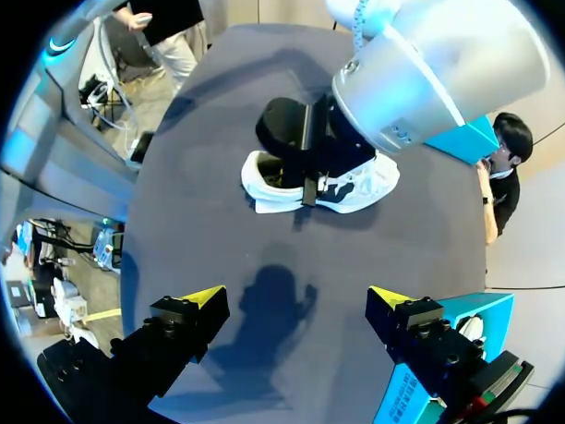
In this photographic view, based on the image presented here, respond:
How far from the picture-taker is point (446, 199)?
0.363m

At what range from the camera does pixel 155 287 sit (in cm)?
31.7

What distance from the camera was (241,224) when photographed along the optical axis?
0.349 m

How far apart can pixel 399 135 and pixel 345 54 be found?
24.69 inches

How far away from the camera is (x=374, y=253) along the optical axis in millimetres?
336

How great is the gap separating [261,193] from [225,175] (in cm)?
12.8

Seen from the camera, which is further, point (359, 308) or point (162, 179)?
point (162, 179)

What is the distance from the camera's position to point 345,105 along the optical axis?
0.124 m

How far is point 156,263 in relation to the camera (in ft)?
1.078

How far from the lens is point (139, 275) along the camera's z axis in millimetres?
321

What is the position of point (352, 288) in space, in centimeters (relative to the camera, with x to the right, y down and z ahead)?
(12.7, 14.1, 32.1)

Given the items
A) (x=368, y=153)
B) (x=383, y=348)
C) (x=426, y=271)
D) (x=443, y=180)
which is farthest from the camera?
(x=443, y=180)

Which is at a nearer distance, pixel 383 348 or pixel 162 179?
pixel 383 348

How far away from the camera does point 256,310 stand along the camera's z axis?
12.32 inches

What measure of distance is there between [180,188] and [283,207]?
220mm

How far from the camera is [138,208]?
13.98 inches

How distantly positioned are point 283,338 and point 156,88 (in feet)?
7.744

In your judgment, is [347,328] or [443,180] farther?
[443,180]

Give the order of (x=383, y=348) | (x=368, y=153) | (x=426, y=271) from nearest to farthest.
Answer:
(x=368, y=153) < (x=383, y=348) < (x=426, y=271)

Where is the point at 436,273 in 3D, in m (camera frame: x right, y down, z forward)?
(0.346, 0.139, 0.322)

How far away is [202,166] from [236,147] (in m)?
0.082

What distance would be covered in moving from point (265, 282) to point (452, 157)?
61.1 cm

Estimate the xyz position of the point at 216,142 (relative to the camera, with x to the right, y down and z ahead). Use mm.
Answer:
(-146, -151, 390)
